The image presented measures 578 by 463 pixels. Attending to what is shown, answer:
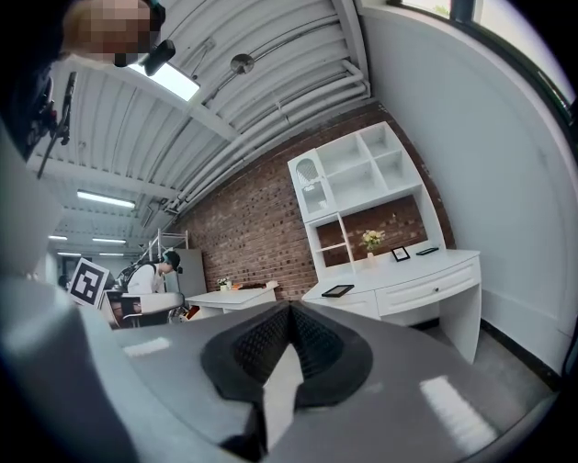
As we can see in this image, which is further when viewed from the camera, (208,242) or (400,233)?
(208,242)

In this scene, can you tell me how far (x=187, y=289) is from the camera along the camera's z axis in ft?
5.955

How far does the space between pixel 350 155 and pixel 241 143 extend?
1.309 meters

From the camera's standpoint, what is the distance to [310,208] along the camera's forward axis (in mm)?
1135

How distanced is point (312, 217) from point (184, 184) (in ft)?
9.340

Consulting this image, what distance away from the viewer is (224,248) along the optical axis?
6.639 ft

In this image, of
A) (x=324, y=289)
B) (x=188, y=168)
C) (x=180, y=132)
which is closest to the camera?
(x=324, y=289)

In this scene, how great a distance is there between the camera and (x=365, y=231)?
1.195 metres

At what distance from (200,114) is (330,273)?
2.252 metres

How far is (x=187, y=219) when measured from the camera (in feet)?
8.909

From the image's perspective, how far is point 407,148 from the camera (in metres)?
1.023

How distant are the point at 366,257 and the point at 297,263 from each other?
70.1 centimetres

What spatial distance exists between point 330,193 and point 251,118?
1.609m

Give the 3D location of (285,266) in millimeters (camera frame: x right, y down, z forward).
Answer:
(-42, 400, 1539)

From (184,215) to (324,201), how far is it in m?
3.279

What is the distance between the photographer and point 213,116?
1323 mm

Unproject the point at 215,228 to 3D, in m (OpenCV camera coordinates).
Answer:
(-1.234, -0.054, 2.180)

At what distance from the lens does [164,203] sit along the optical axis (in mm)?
2561

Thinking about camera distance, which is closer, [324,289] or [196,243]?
[324,289]

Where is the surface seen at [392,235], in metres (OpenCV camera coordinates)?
(0.934, 0.037, 1.079)

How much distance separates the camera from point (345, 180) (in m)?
1.198

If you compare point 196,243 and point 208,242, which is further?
point 196,243

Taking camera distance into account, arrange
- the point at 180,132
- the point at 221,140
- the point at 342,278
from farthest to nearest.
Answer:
the point at 221,140
the point at 180,132
the point at 342,278
